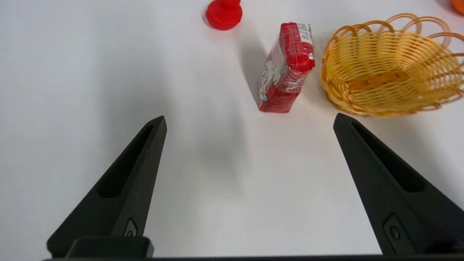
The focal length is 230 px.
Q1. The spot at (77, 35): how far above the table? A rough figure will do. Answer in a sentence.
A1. Relative to the table, the height of the spot at (77, 35) is 0 centimeters.

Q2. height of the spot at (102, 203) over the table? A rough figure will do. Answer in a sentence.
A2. Relative to the table, the height of the spot at (102, 203) is 16 centimeters.

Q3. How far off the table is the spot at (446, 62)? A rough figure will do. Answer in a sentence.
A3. The spot at (446, 62) is 4 centimeters above the table.

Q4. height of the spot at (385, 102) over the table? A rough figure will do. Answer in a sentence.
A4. The spot at (385, 102) is 2 centimeters above the table.

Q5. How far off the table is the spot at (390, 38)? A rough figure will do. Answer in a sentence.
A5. Measured up from the table, the spot at (390, 38) is at 3 centimeters.

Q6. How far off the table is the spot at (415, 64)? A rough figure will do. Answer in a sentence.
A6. Measured up from the table, the spot at (415, 64) is at 2 centimeters.

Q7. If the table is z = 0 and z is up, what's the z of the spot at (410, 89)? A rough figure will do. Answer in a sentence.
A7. Measured up from the table, the spot at (410, 89) is at 2 centimeters.

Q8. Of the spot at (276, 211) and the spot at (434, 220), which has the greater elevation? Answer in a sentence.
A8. Of the spot at (276, 211) and the spot at (434, 220), the spot at (434, 220) is higher.

